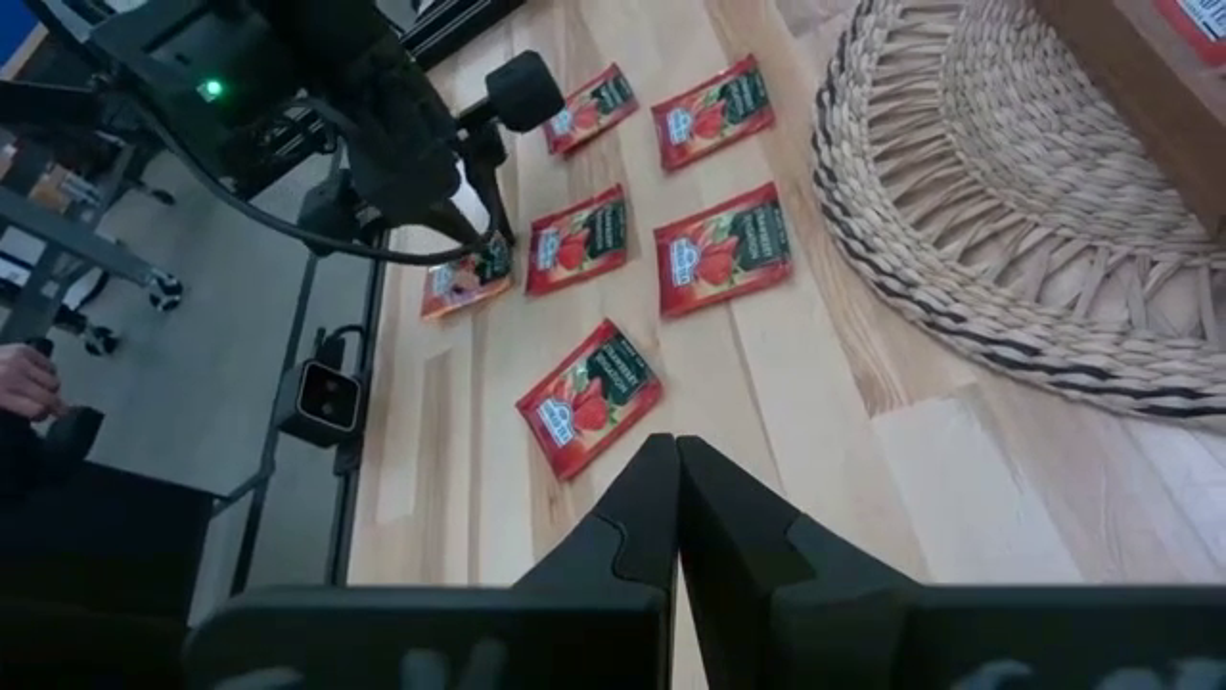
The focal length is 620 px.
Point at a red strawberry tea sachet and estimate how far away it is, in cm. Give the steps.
Position in the image: (721, 112)
Edge pixels: (660, 137), (766, 88)
Size in the image = √((766 - 660)² + (137 - 88)²) = 117 px
Actual size ≈ 7.2 cm
Distance from the camera = focal length × actual size / size in the image = 620 × 7.2 / 117 = 38.2 cm
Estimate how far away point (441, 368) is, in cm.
42.6
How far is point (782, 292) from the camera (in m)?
0.314
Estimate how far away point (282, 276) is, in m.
2.647
